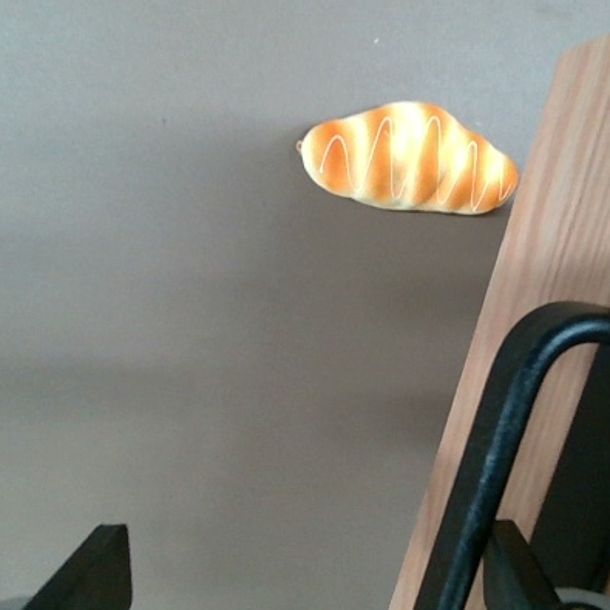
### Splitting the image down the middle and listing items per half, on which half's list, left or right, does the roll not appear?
left

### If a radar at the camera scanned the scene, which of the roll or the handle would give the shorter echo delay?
the handle

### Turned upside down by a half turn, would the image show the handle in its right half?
no

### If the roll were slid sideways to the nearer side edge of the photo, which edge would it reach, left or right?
right

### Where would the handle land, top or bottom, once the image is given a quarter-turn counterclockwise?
top

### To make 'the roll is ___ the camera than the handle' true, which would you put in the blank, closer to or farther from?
farther from

